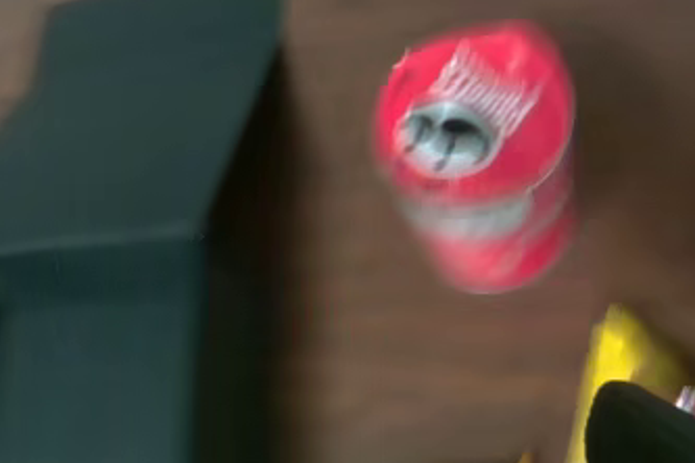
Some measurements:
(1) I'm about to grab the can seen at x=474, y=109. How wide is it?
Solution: around 6.2 cm
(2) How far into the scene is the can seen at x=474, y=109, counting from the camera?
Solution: around 23.4 cm
